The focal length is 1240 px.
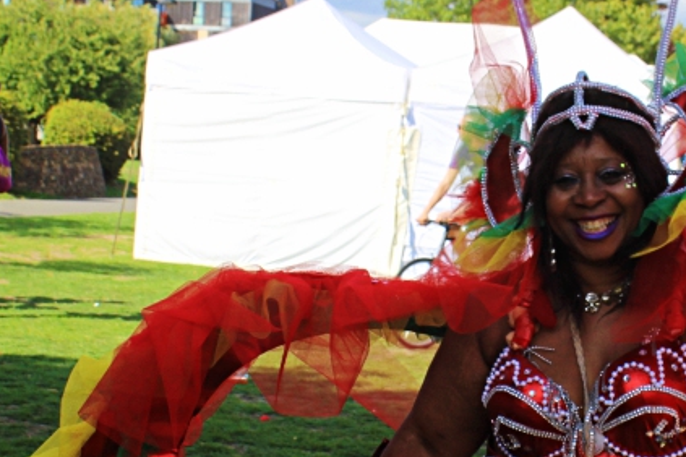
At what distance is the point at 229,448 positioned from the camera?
7.47 meters

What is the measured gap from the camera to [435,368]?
2.81 meters

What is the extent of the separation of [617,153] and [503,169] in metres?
0.33

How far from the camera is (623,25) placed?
4923 centimetres

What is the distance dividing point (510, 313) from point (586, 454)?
351 mm

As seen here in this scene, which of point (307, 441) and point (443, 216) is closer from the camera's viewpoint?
point (443, 216)

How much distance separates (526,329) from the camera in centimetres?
263

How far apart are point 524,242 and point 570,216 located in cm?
18

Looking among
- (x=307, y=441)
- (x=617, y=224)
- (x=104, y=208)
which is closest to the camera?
(x=617, y=224)

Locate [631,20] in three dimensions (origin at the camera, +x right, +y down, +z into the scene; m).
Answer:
(11.69, -8.45, 49.42)

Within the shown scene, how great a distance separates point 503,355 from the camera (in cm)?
267

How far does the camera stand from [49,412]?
7.81 meters

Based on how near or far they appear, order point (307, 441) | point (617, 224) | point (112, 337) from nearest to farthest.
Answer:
1. point (617, 224)
2. point (307, 441)
3. point (112, 337)

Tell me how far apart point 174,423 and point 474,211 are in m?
0.91

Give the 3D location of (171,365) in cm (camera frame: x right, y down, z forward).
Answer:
(-40, 32, 295)

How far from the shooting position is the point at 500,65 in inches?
116

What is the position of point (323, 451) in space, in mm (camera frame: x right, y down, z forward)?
(-115, 1361, 7543)

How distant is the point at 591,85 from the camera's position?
2750 millimetres

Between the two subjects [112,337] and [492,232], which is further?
[112,337]

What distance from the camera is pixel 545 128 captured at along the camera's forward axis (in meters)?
2.72

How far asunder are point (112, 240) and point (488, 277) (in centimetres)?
1762

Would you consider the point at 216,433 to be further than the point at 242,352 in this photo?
Yes

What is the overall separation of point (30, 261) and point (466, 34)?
7.31 m
